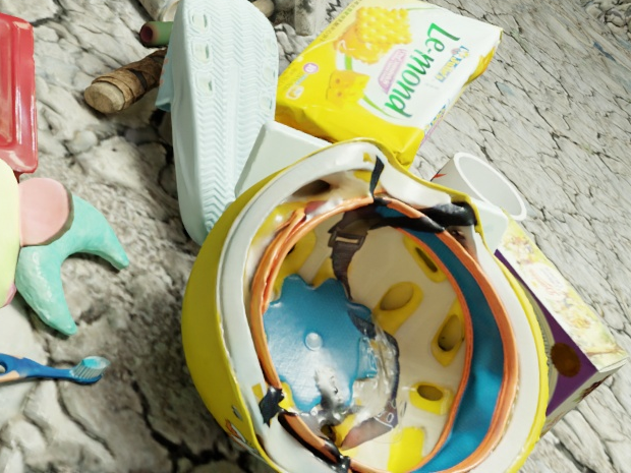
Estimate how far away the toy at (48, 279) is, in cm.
60.6
